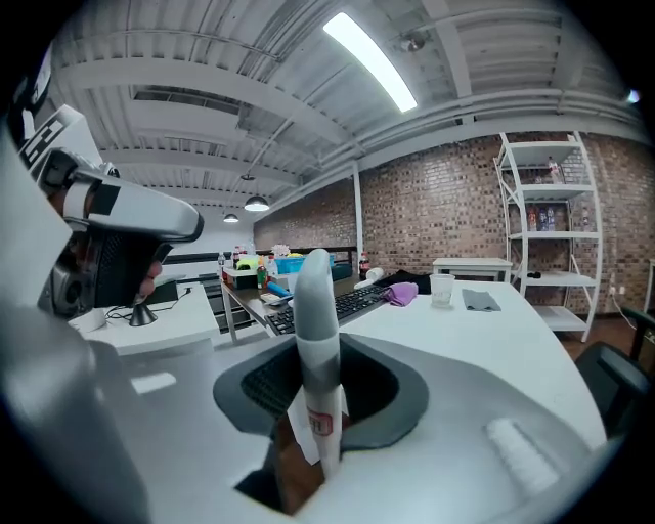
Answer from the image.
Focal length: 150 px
which of the spot at pixel (x=184, y=296) and the spot at pixel (x=225, y=218) does the camera see from farther away
A) the spot at pixel (x=184, y=296)
B) the spot at pixel (x=225, y=218)
B)

Estimate, in the real 3D scene, the distance from the spot at pixel (x=285, y=326) to the spot at pixel (x=372, y=258).
A) 1.22 metres
B) 2.39 metres
B)

Find the depth of the spot at pixel (x=444, y=186).
A) 1.07 metres
B) 1.67 metres
B)

